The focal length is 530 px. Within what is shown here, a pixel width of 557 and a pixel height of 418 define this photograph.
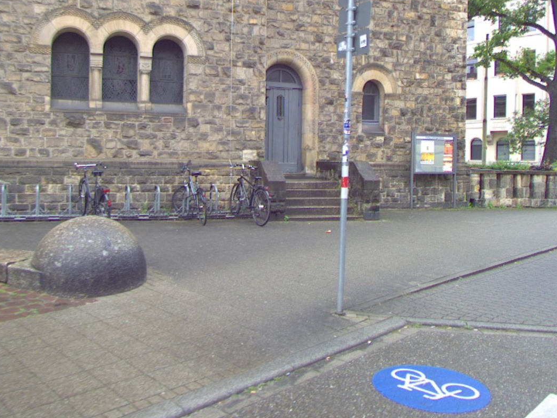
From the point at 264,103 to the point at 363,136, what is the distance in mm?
3416

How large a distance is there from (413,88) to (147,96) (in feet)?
24.7

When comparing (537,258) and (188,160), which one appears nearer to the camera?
(537,258)

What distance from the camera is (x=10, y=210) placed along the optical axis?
9.95 metres

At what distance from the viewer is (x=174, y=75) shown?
37.6 feet

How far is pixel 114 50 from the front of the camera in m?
10.9

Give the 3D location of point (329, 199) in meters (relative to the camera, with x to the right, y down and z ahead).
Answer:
(1.11, -0.22, 11.99)

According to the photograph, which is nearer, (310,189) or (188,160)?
(188,160)

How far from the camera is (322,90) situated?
13.7 m

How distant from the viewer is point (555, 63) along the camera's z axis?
33.2m

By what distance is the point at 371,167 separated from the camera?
39.3ft

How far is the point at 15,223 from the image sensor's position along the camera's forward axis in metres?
9.15

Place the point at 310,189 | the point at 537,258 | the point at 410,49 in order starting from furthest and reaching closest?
the point at 410,49 → the point at 310,189 → the point at 537,258

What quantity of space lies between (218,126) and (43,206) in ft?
13.2

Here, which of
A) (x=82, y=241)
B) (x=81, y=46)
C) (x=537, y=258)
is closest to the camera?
(x=82, y=241)

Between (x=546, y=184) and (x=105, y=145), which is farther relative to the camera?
(x=546, y=184)

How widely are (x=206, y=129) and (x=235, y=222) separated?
2.34 m

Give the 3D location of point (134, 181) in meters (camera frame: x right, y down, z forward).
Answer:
(-3.04, -0.55, 10.87)

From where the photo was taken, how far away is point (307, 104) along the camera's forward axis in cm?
1362

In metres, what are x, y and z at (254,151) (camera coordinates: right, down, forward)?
(-0.55, -1.27, 11.95)

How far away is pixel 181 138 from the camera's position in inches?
443

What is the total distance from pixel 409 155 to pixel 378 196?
1.46 m

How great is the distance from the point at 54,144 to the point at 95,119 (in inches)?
37.7
